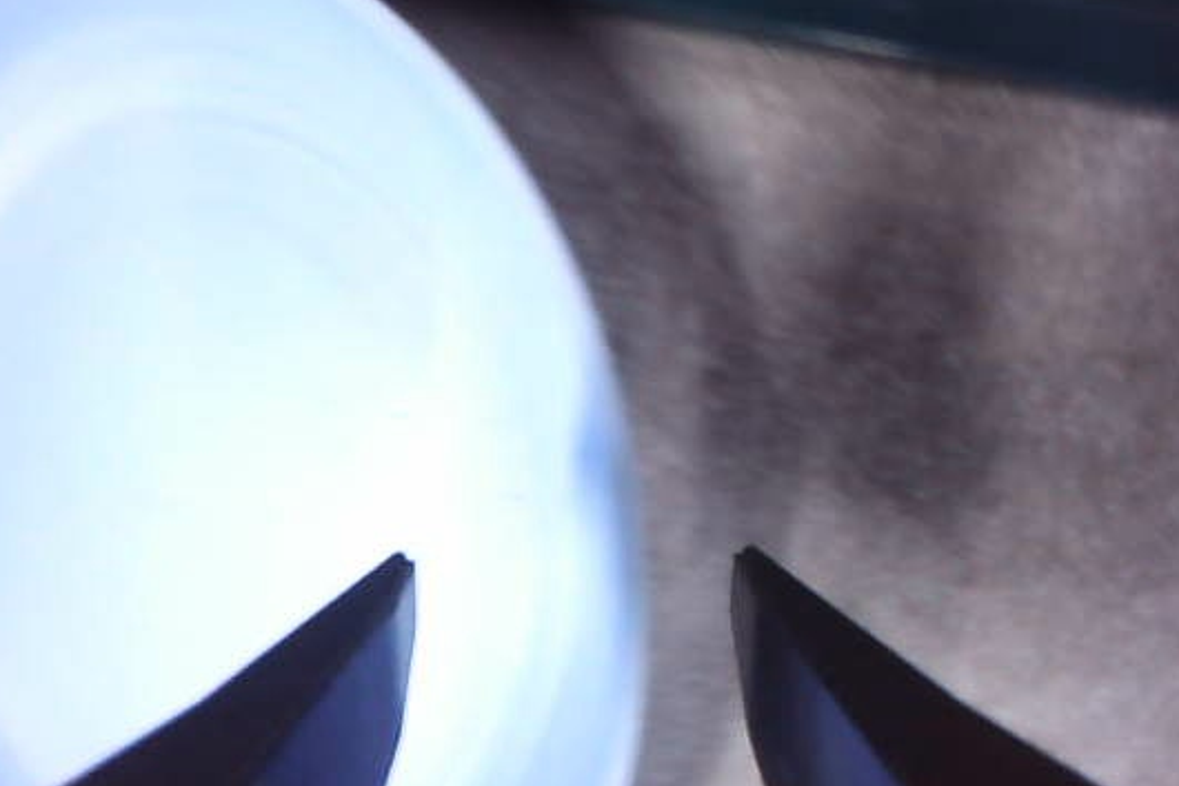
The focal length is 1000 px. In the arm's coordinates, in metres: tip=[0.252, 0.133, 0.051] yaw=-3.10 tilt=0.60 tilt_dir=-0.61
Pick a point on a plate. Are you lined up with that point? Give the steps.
Plate: pixel (223, 325)
Going straight down, the gripper lands at: (667, 538)
Error right in the image ≈ -0.081 m
Error up in the image ≈ 0.030 m
Image right, in the arm's axes = (cos(yaw), sin(yaw)) = (cos(-3.10), sin(-3.10)) = (-0.999, -0.042)
Image up, in the arm's axes = (-sin(yaw), cos(yaw)) = (0.042, -0.999)
Move = error right × image right + error up × image up = -0.081 × (-0.999, -0.042) + 0.030 × (0.042, -0.999) = (0.082, -0.027) m
Target = tip + move = (0.252, 0.133) + (0.082, -0.027) = (0.334, 0.106) m
Distance to move = √(0.082² + (-0.027)²) = 0.086 m
Lined up (within 0.02 m)? 0.086 ≥ 0.02, so no
